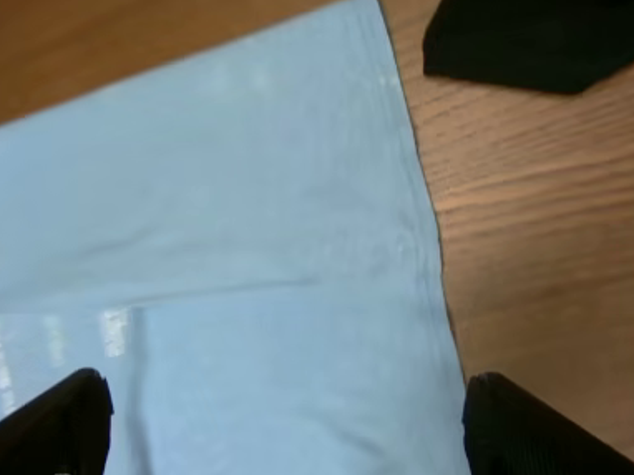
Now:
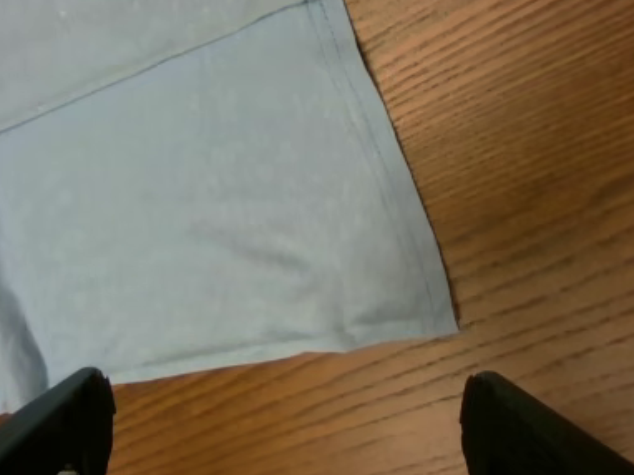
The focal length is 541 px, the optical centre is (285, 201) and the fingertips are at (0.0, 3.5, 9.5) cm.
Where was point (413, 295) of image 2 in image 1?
out of view
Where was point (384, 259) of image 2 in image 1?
[441, 462]
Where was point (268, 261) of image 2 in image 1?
[356, 444]
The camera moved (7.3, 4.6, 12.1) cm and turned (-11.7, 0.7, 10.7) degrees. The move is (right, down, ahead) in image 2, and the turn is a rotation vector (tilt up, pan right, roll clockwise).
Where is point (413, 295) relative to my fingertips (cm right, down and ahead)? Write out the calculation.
Same point in image 1: out of view, so can't triangulate
Depth ≈ 24.3 cm
Right of the camera = (x − centre x) × depth ÷ focal length = (413 − 285) × 24.3 ÷ 541 = 5.7 cm
Down from the camera = (y − centre y) × depth ÷ focal length = (295 − 201) × 24.3 ÷ 541 = 4.2 cm
From the fingertips = (right, down, depth) − fingertips = (5.7, 4.2, 24.3) − (0.0, 3.5, 9.5) = (5.7, 0.7, 14.8) cm
Between the fingers? no
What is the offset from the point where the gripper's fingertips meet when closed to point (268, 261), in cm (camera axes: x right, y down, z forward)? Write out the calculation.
Same point in image 1: (356, 444)
Lens distortion: small
With the camera's turn undone = (356, 444) rotated by (11.7, -0.7, -10.7) degrees = (376, 306)
Parallax in x = 376 − 268 = 108 px
Pixels from centre = 376 − 285 = 91 px
Depth = (focal length × move right − pixels from centre × move ahead) ÷ parallax = (541 × 7.3 − 91 × 12.1) ÷ 108 = (3949.3 − 1101.1) ÷ 108 = 2848.2 ÷ 108 = 26.4 cm
Right of the camera = (x − centre x) × depth ÷ focal length = (268 − 285) × 26.4 ÷ 541 = -0.8 cm
Down from the camera = (y − centre y) × depth ÷ focal length = (261 − 201) × 26.4 ÷ 541 = 2.9 cm
From the fingertips = (right, down, depth) − fingertips = (-0.8, 2.9, 26.4) − (0.0, 3.5, 9.5) = (-0.8, -0.6, 16.9) cm
Between the fingers? no
